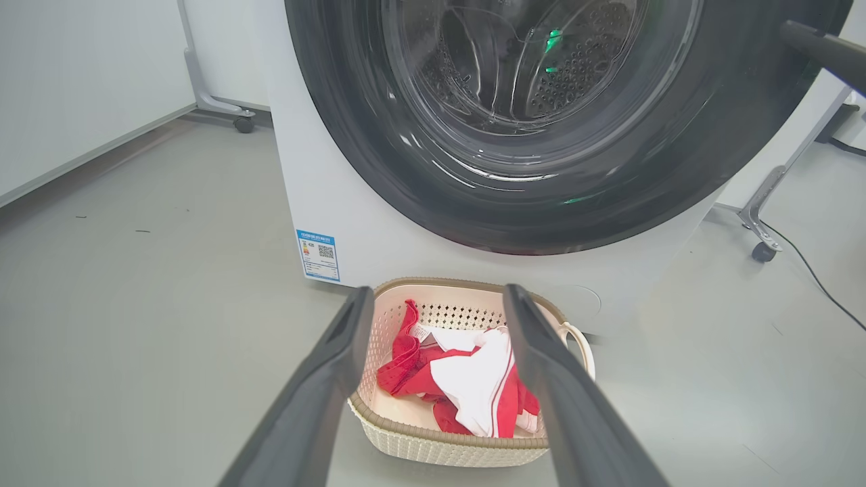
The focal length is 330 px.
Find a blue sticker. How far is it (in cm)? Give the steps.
Position in the image: (316, 244)
Edges: (301, 258), (336, 253)
Size in the image = √((336 − 301)² + (258 − 253)²) = 35 px
Real size ≈ 5.6 cm
Depth = focal length × real size ÷ size in the image = 330 × 5.6 ÷ 35 = 52.8 cm
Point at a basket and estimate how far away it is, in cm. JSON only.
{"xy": [458, 303], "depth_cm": 46.3}
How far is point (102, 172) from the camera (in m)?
0.683
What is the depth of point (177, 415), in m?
0.394
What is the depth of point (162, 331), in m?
0.468
